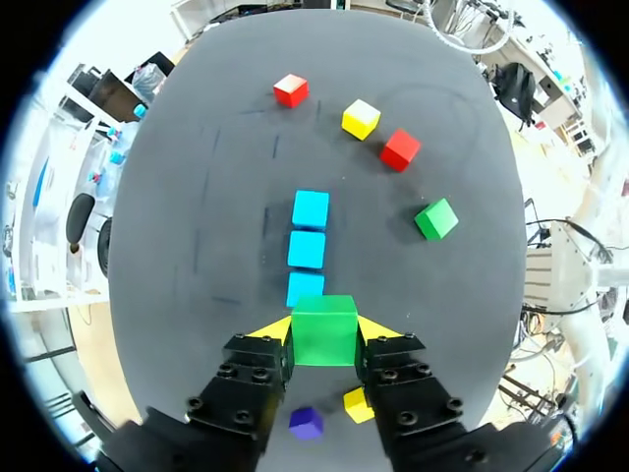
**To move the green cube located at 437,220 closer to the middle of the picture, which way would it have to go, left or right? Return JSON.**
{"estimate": "left"}

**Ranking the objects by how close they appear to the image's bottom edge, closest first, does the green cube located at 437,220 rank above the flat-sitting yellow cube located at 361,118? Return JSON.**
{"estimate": "yes"}

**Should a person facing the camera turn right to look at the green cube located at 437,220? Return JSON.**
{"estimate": "no"}

